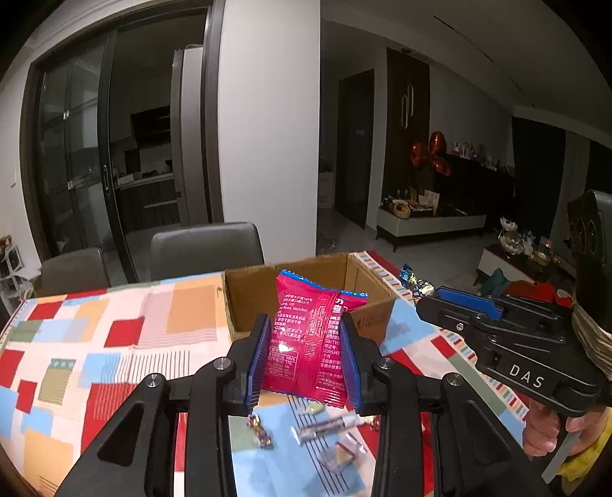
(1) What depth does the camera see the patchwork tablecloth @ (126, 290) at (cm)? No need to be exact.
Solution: Approximately 54 centimetres
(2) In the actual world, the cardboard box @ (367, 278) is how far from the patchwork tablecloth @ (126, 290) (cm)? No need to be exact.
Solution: Approximately 64 centimetres
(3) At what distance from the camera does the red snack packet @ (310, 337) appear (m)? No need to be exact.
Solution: Approximately 0.11 metres
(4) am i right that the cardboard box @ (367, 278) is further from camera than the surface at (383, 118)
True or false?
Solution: False
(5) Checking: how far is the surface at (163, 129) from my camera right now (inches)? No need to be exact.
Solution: Approximately 99 inches
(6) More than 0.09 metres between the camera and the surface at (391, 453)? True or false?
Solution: False
